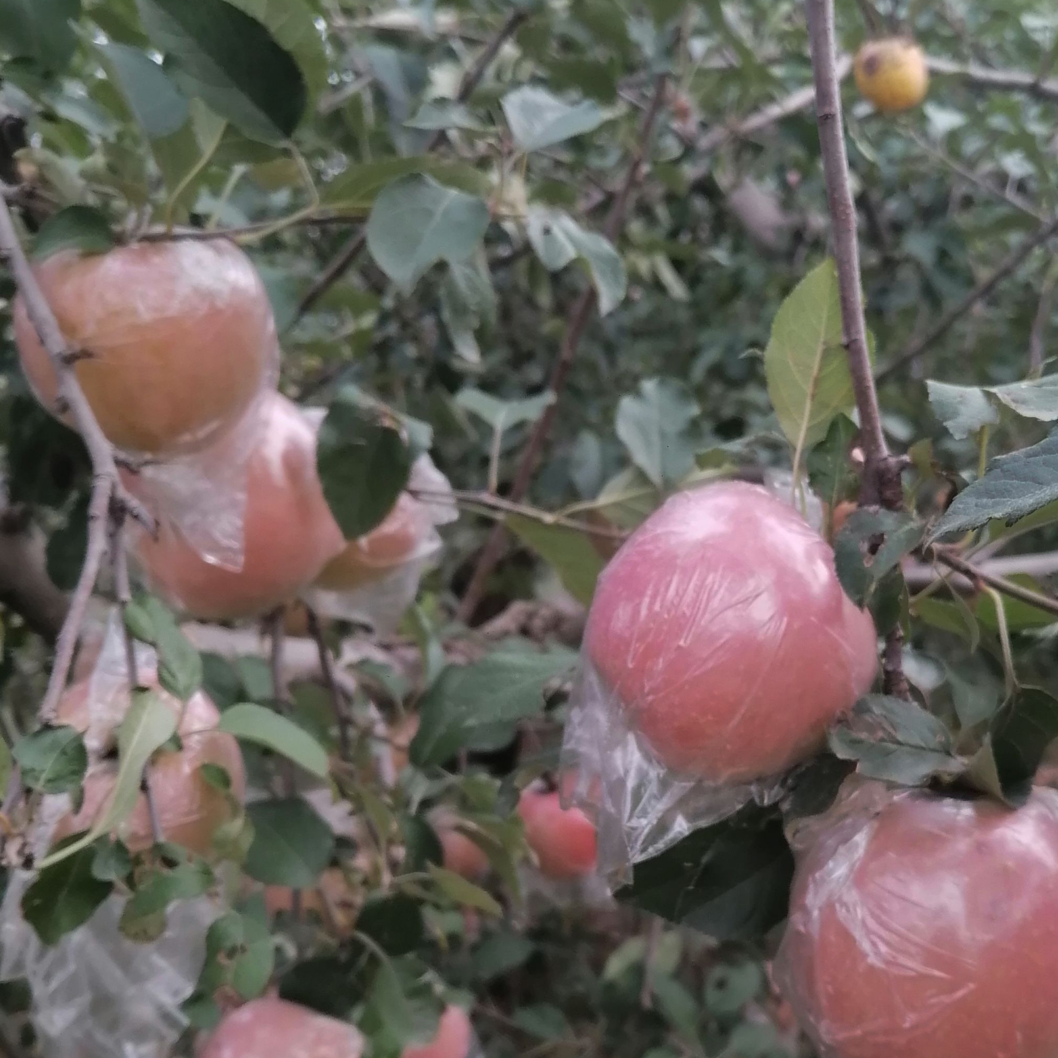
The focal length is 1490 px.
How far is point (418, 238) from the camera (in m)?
0.523
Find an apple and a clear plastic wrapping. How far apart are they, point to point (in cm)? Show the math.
Apple: at (950, 945), depth ≈ 39.4 cm
Clear plastic wrapping: at (708, 669), depth ≈ 38.9 cm
Gap across the image ≈ 9.7 cm
Depth gap = 39.4 − 38.9 = 0.5 cm
Total distance = √(gap across the image² + depth gap²) = √(9.7² + 0.5²) = 9.7 cm
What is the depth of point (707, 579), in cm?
39.6
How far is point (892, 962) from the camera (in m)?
0.400
